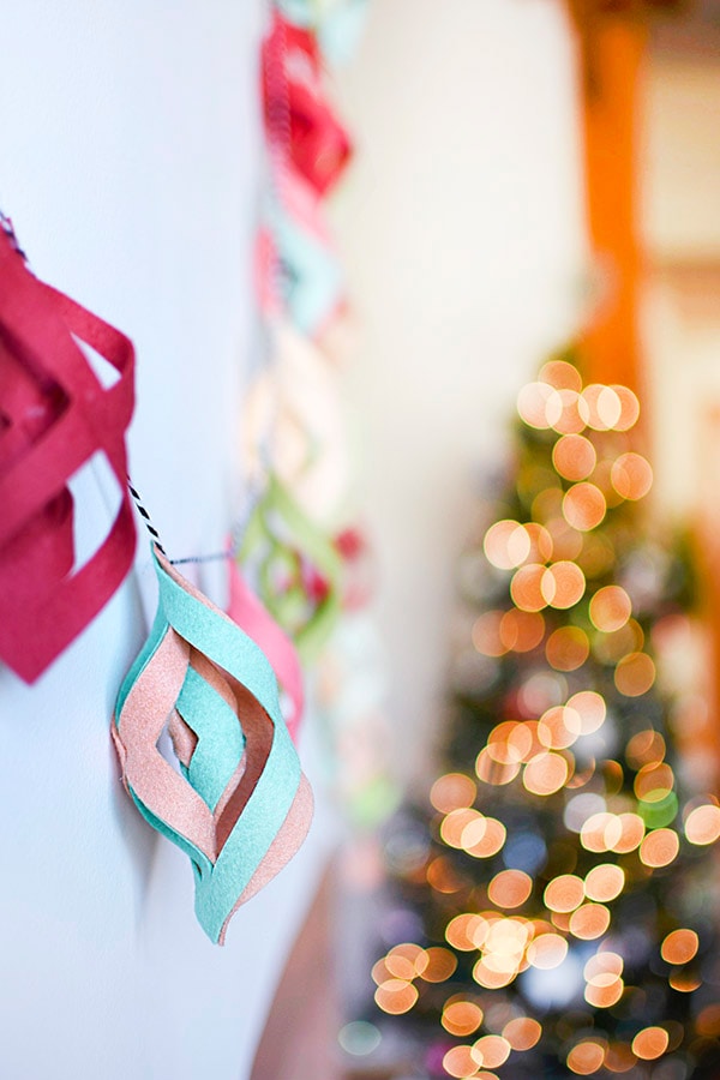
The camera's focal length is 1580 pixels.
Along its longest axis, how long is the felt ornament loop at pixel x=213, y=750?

Roughly 0.126 m

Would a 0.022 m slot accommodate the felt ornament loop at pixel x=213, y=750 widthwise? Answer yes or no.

No

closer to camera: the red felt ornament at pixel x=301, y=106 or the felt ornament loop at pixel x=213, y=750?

The felt ornament loop

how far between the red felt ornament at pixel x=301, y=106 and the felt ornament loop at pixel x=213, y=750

Roughly 0.397 m

